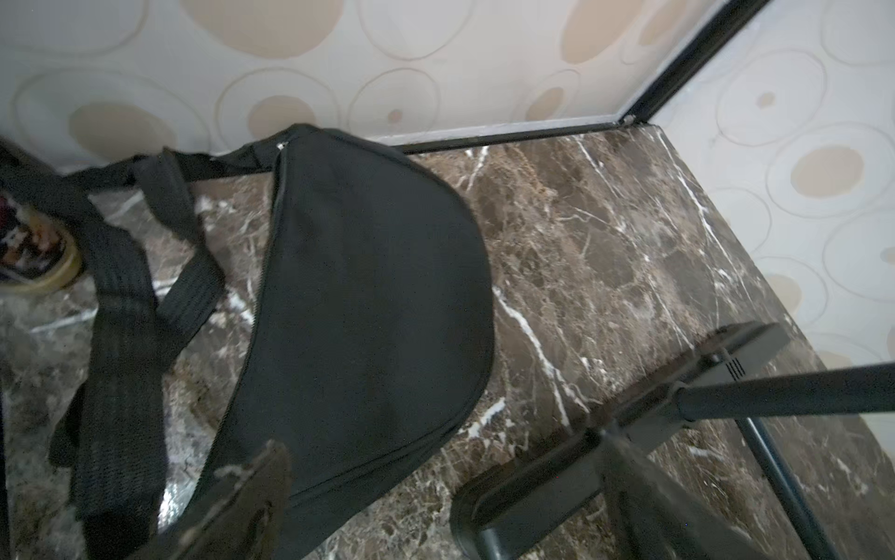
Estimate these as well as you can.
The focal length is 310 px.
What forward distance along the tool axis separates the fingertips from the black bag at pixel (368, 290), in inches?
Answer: About 5.0 in, forward only.
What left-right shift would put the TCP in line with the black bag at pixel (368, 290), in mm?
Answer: My estimate is 52 mm left.
